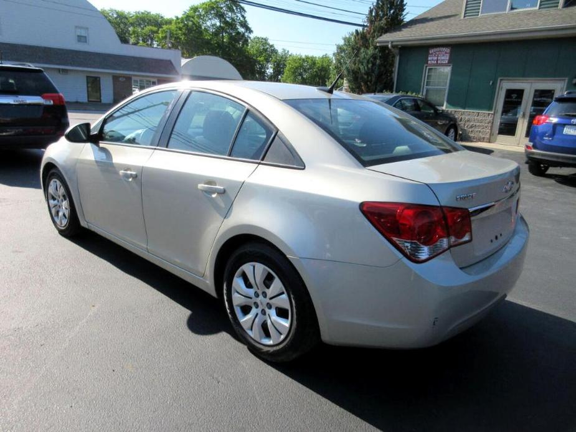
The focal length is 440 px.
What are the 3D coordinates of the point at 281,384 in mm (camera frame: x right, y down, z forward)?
(-35, 950, 2469)

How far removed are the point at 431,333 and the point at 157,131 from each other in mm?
2373

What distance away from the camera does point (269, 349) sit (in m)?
2.55

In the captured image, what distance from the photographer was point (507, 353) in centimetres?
280

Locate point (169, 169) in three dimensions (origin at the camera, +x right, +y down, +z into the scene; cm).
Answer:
(-81, -32, 299)

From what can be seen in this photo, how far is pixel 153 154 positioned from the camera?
3.20 meters

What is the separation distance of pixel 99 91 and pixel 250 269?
39.6 m

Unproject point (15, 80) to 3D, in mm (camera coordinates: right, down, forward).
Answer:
(-4585, -2277, 7355)

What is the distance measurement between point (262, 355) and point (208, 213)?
92 centimetres

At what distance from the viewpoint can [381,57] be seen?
19.8m

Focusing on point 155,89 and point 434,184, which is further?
point 155,89

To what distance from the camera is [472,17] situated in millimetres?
16047

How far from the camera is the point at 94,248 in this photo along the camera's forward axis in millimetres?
4328

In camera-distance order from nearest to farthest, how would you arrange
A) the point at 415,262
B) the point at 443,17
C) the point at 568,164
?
the point at 415,262 < the point at 568,164 < the point at 443,17

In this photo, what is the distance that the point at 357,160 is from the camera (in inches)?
91.0

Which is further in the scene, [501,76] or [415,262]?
[501,76]

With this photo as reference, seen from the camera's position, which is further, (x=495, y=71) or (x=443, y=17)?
(x=443, y=17)

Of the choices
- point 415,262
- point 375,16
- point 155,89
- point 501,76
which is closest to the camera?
point 415,262

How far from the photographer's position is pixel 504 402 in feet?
7.70

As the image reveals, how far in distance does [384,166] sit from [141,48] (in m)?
44.6

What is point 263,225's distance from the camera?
2.37m

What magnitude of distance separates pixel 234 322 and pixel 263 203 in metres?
0.84

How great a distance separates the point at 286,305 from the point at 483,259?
3.53 ft
